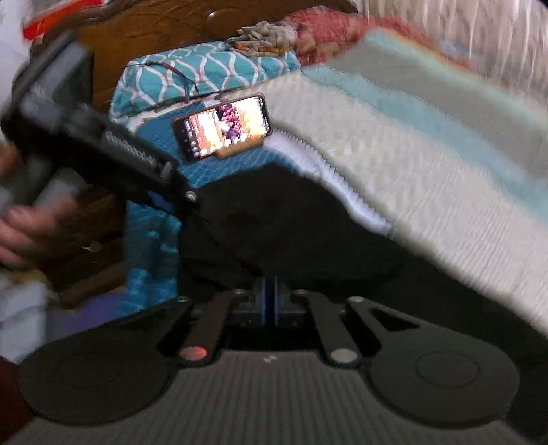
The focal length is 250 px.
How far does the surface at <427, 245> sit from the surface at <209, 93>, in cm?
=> 68.3cm
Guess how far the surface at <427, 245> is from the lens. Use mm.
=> 254mm
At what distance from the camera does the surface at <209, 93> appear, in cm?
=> 67.5cm
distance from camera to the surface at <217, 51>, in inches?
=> 29.5in
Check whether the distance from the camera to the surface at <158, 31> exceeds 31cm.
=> yes
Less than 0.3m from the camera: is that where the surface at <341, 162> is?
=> no
